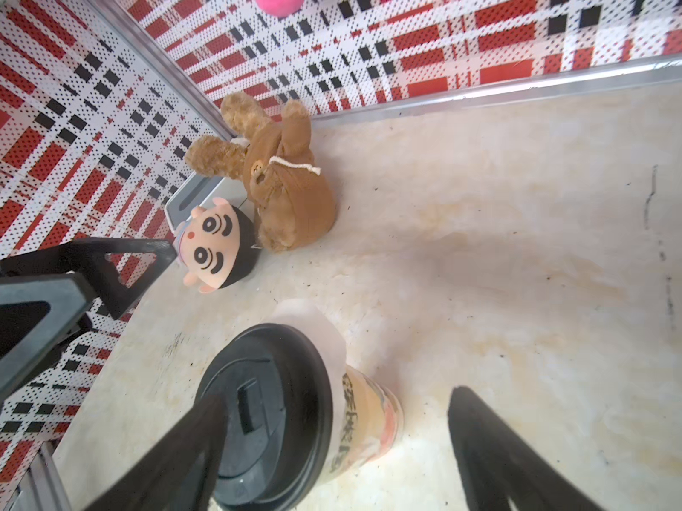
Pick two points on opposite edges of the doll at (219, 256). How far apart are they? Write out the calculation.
Real span ≈ 11.4 cm
Opposite edges: (208, 209), (227, 286)
Span in pixels = sqrt((227 - 208)^2 + (286 - 209)^2) = 79 px
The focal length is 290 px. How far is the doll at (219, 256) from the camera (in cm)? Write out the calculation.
Distance from the camera = focal length * real span / span in pixels = 290 * 11.4 / 79 = 41.8 cm
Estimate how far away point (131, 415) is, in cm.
47.1
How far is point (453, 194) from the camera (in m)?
0.36
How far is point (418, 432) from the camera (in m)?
0.27
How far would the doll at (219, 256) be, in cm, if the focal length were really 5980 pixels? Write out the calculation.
Distance from the camera = focal length * real span / span in pixels = 5980 * 11.4 / 79 = 862.9 cm
